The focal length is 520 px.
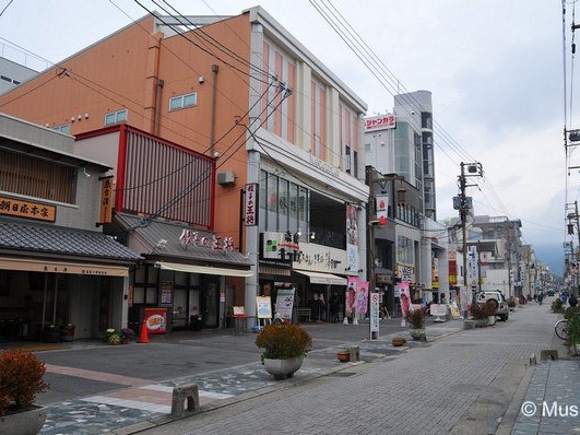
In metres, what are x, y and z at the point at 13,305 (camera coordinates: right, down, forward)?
(-9.73, 3.10, 18.52)

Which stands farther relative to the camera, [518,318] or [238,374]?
[518,318]

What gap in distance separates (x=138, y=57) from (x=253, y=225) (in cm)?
1369

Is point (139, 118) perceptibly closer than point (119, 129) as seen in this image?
No

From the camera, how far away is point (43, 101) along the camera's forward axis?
115 ft

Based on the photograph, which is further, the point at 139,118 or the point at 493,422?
the point at 139,118

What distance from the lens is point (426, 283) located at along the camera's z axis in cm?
5535

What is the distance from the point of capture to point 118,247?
1842cm

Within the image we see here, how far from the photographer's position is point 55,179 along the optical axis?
17812mm

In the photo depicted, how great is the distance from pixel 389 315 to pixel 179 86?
85.0 ft

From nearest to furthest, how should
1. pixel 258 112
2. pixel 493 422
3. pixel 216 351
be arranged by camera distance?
1. pixel 493 422
2. pixel 216 351
3. pixel 258 112

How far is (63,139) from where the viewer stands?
19.2 meters

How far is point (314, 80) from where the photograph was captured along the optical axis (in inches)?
1294

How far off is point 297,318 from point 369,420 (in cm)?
2140

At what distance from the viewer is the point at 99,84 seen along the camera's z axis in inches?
1278

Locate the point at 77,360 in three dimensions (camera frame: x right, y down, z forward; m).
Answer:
(-5.54, 3.71, 13.64)

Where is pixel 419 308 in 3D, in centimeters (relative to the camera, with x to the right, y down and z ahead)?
(578, 405, 2285)

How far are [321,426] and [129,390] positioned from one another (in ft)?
14.9

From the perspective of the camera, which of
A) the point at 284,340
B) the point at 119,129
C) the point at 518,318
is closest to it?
the point at 284,340

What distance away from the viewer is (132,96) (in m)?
30.6

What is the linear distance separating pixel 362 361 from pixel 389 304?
30301 mm

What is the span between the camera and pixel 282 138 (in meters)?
28.5

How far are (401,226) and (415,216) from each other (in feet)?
21.0
